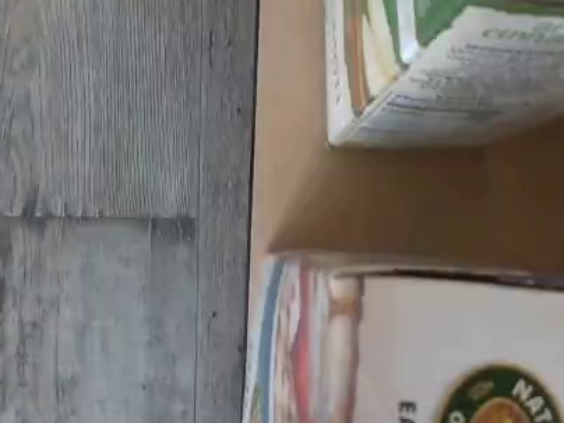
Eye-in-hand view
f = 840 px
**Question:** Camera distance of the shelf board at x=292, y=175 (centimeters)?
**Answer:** ~33.2 cm

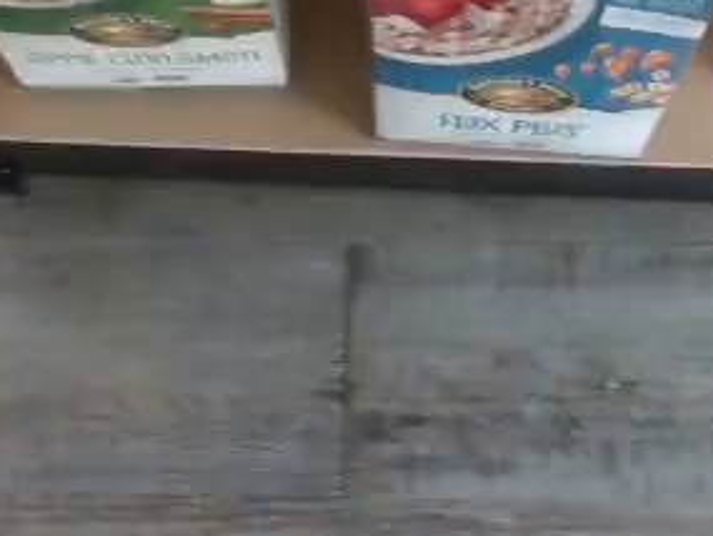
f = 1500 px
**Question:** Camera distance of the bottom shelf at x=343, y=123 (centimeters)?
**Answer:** ~71.2 cm

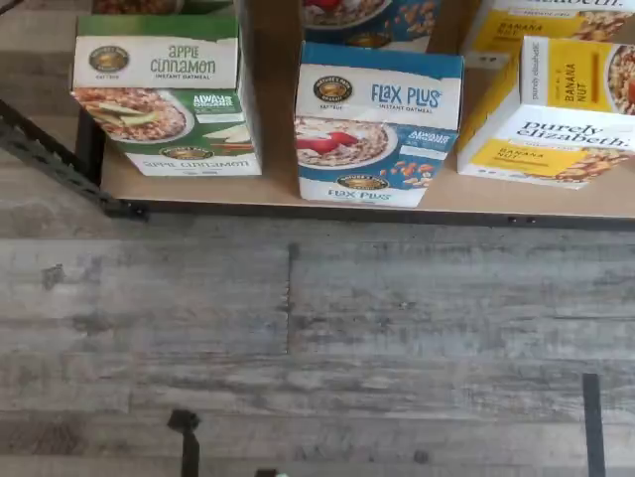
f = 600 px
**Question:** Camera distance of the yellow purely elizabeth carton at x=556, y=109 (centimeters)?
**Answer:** ~45.3 cm

